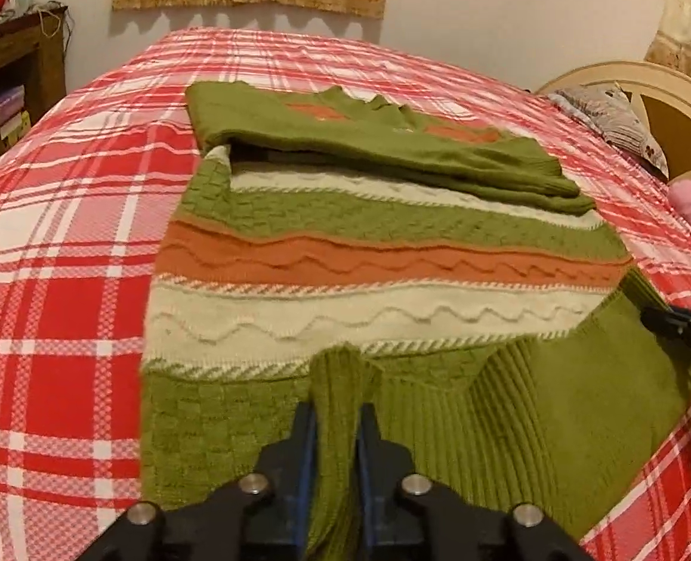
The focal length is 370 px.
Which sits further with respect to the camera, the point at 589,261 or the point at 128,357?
the point at 589,261

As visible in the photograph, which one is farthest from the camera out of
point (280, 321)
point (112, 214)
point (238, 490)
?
point (112, 214)

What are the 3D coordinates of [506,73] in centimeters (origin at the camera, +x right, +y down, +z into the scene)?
(111.3, -146.8, 206.3)

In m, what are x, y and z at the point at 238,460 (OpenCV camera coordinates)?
(-0.032, 0.053, 0.096)

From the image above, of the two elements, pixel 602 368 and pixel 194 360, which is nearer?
pixel 194 360

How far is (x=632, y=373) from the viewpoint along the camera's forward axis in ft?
0.542

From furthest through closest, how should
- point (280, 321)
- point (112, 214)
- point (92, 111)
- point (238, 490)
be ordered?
point (92, 111) > point (112, 214) > point (280, 321) > point (238, 490)

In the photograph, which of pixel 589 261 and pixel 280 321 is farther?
pixel 589 261

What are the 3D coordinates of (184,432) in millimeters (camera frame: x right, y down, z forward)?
(-50, 46, 98)

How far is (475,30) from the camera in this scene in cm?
182.0

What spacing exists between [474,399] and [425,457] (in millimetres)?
36

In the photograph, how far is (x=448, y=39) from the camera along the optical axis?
1.866m

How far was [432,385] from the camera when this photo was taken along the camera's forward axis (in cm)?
13.7

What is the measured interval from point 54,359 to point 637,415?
0.279 m

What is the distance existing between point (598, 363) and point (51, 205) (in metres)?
0.325

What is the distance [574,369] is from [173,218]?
0.685ft

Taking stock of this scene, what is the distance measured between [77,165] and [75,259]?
10.4cm

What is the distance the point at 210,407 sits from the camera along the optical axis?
0.350 ft

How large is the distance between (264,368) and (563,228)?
286 millimetres

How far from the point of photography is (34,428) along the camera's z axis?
0.084 m

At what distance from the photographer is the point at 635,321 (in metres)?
0.207

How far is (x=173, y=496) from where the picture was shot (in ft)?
0.275

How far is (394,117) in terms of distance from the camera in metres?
0.378
